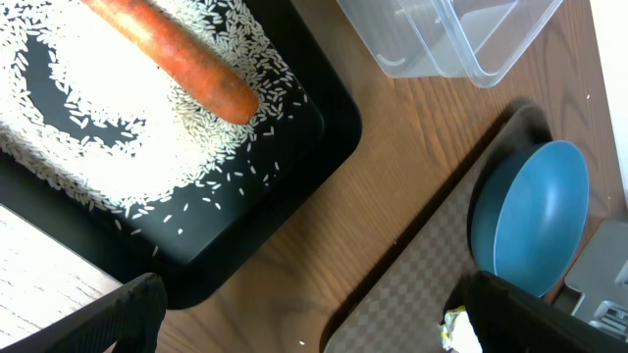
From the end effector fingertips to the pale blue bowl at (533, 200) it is 440 mm.
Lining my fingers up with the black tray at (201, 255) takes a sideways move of 84 mm to the left.
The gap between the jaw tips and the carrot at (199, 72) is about 150 mm.
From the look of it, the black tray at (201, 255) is 234 mm from the camera.
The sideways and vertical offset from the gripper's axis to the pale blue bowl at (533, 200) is 292 mm to the right and 143 mm down.
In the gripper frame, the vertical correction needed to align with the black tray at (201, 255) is 82 mm down.
